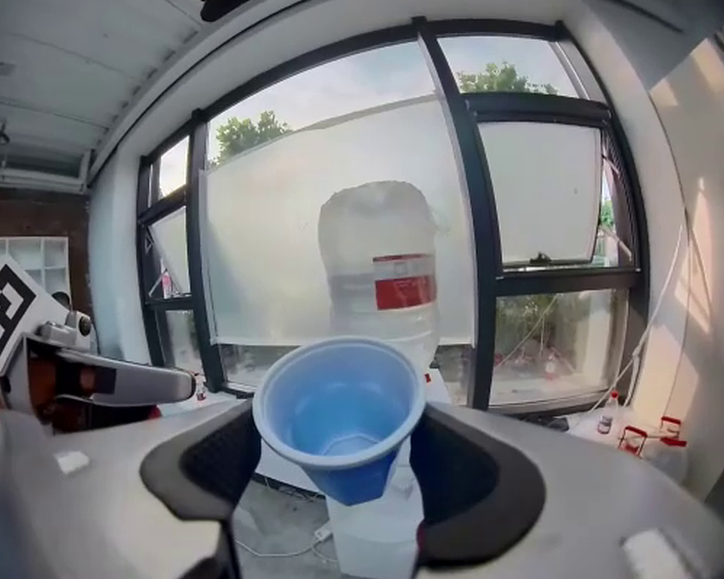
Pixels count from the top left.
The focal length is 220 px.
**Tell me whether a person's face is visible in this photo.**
No, there is no person's face visible in the photo.

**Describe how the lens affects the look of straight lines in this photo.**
Straight lines such as the window frames look curved because of strong wide-angle distortion.

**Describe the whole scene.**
A gripper with dark fingertips holds a blue plastic cup in a room with large dark-framed windows. Behind the cup is a big clear plastic container with a red and white label, and more containers with red handles sit at the right. Trees and sky can be seen through the windows, which are partly covered by pale, frosted-looking panels.

**checking depth order, the bottle @ [380, 272] or the cup @ [341, 417] nearer the camera?**
The cup

